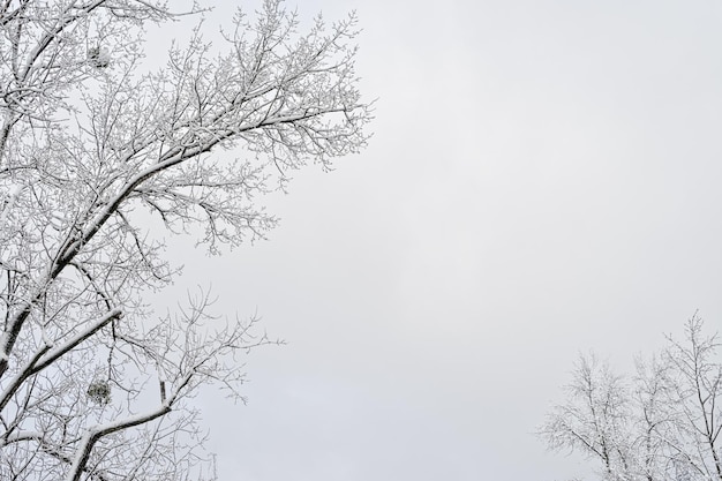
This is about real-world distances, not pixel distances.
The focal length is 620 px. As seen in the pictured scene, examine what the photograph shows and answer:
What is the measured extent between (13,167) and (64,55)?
174 cm

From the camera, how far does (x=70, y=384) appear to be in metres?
7.96

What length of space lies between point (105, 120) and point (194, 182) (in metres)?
1.11

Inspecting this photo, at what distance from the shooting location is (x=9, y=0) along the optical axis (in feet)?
15.3

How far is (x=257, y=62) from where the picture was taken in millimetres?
6426

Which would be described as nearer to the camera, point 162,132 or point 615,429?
point 162,132

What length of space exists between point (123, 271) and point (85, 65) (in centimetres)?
240

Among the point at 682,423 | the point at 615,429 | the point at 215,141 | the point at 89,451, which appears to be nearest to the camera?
the point at 89,451

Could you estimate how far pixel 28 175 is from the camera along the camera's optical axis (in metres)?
6.51

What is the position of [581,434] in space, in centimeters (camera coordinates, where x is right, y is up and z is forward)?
(626, -549, 1753)

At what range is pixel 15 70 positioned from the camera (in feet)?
17.3

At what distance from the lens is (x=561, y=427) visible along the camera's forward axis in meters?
17.9

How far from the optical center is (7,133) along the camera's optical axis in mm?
6449

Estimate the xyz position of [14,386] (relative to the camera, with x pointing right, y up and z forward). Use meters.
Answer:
(-3.02, -1.28, 5.39)

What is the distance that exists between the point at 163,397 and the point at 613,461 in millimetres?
14426

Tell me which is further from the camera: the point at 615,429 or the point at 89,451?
the point at 615,429

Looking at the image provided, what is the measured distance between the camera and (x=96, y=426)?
17.7 feet

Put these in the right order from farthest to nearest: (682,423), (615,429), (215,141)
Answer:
(615,429)
(682,423)
(215,141)

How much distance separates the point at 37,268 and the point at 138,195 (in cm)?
125

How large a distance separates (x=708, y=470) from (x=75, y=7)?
1367cm

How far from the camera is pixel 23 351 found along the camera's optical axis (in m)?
7.45

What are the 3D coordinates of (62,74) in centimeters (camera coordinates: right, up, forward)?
(-236, 132, 490)

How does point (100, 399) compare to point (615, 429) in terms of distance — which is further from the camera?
point (615, 429)
